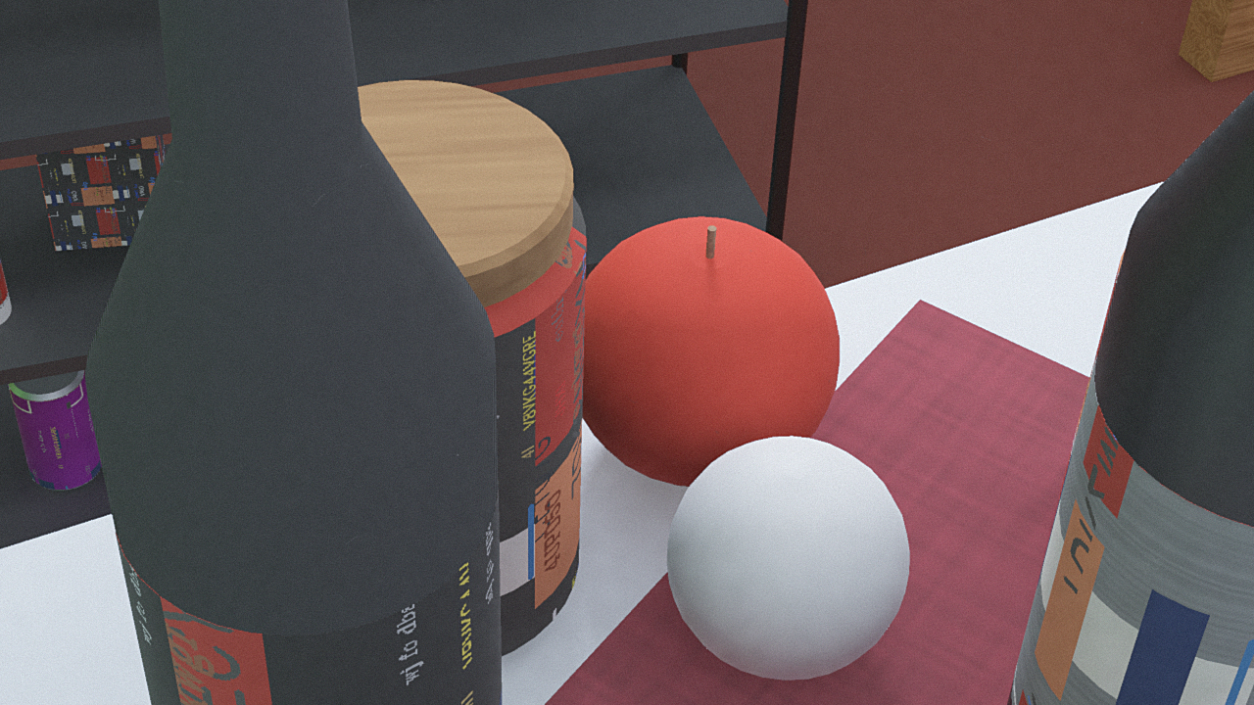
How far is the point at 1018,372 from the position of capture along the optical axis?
657mm

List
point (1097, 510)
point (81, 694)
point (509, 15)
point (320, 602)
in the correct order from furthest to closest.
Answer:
point (509, 15) > point (81, 694) > point (1097, 510) > point (320, 602)

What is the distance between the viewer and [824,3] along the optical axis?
251.0cm

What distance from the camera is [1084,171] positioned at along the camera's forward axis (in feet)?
7.474

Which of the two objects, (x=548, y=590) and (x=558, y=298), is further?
(x=548, y=590)

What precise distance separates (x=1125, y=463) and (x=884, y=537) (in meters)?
0.117

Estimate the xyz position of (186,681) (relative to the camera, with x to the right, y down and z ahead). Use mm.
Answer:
(-86, 65, 399)

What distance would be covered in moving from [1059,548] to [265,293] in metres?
0.207

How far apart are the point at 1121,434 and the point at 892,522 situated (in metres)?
0.123

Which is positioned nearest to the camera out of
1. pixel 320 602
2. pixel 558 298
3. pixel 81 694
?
pixel 320 602

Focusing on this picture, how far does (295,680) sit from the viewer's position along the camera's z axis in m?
0.388

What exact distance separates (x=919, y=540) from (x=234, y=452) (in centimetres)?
29.7

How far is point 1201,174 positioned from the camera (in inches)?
15.53

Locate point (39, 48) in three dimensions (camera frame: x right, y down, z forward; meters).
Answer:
(-0.459, -0.238, 1.595)

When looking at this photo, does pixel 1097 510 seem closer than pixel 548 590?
Yes

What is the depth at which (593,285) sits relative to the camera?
1.933 feet

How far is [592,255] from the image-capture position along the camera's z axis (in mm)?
1778

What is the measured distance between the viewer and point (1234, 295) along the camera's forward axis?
1.259 feet

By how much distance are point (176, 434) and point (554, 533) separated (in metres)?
0.202

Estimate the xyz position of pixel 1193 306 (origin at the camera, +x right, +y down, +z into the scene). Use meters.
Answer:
(0.108, -0.009, 0.390)

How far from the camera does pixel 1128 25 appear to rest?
8.183 feet

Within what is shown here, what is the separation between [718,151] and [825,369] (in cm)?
132.3
